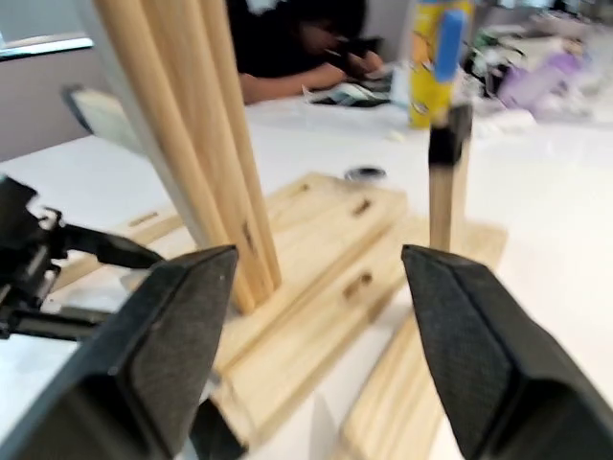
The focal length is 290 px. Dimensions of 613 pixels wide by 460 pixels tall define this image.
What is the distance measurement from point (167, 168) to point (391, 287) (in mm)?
163

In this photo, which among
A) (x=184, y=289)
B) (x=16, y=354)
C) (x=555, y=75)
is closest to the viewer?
(x=184, y=289)

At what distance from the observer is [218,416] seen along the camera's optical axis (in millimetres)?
155

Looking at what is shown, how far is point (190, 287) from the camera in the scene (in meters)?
0.07

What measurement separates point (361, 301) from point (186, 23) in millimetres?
175

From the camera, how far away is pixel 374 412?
0.489 feet

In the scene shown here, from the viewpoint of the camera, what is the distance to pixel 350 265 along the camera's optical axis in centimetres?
23.1

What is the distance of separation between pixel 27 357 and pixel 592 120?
0.77 meters

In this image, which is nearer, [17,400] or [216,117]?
[216,117]

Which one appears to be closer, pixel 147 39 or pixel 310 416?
pixel 147 39

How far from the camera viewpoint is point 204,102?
123 mm

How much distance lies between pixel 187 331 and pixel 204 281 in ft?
0.04

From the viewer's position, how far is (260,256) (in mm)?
182

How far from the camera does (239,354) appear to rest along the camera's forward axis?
0.572 feet

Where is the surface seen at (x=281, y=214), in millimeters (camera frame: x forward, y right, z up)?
(291, -29, 30)

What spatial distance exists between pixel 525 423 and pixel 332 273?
0.560 feet

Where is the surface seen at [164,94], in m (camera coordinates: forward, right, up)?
(0.111, -0.056, 0.057)

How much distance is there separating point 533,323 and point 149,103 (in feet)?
0.44

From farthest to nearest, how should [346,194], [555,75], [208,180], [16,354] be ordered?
1. [555,75]
2. [346,194]
3. [16,354]
4. [208,180]

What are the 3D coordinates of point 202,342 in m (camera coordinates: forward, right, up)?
(0.076, -0.028, -0.025)

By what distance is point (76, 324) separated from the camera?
0.18m

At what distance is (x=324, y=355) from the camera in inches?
6.81

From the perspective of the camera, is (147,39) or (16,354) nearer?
(147,39)
